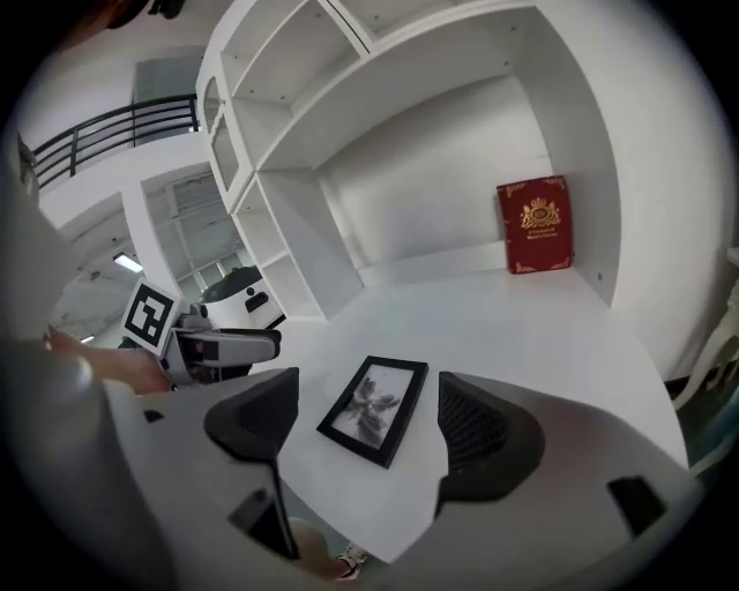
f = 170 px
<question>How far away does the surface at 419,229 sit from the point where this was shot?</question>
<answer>54.4 cm</answer>
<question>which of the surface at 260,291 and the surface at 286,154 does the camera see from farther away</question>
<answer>The surface at 260,291</answer>
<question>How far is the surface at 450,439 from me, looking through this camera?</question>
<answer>6.2 cm</answer>
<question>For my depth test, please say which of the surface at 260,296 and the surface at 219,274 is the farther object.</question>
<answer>The surface at 219,274</answer>
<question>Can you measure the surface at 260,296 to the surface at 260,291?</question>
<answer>3.2 cm</answer>
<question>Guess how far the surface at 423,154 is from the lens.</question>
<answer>42.0 cm</answer>
